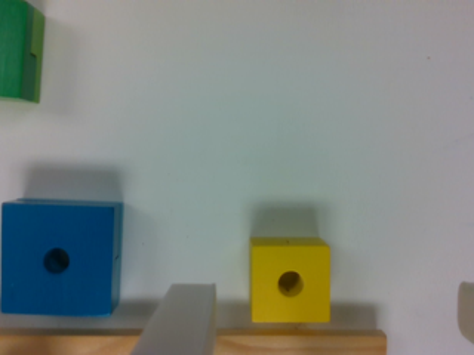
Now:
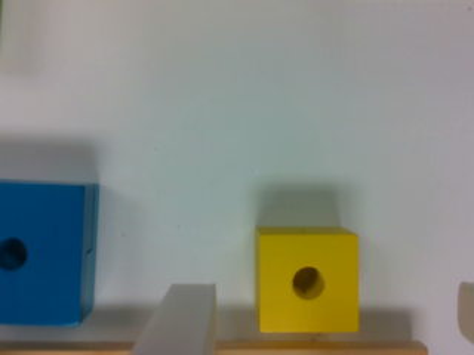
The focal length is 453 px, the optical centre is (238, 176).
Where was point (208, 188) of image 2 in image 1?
[211, 206]
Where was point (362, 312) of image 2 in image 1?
[334, 307]
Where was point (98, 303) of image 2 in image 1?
[123, 298]
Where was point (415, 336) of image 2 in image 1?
[379, 325]
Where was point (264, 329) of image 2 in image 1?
[255, 319]
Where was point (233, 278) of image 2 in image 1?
[231, 278]
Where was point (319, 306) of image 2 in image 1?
[298, 302]
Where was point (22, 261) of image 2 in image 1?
[65, 266]
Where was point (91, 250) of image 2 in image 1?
[118, 256]
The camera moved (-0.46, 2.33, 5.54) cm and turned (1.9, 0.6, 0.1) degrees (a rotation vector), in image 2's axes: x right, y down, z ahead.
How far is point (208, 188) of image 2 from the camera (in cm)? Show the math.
Match in image 1: (211, 206)
Lens distortion: small
Corrected for the turn = (211, 206) rotated by (-1.9, -0.6, -0.1) degrees = (206, 221)
Shift in y = 221 - 188 = 33 px
Pixels from centre = 221 - 176 = 45 px
Depth = (focal length * move down - pixels from centre * move ahead) / shift = (453 * 2.33 - 45 * 5.54) / 33 = (1055.49 - 249.3) / 33 = 806.19 / 33 = 24.4 cm
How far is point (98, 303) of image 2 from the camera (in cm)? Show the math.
Match in image 1: (123, 298)
Lens distortion: small
Corrected for the turn = (123, 298) rotated by (-1.9, -0.6, -0.1) degrees = (117, 315)
Shift in x = 117 - 98 = 19 px
Pixels from centre = 117 - 238 = -121 px
Depth = (focal length * move right - pixels from centre * move ahead) / shift = (453 * (-0.46) - (-121) * 5.54) / 19 = (-208.38 - (-670.34)) / 19 = 461.96 / 19 = 24.3 cm
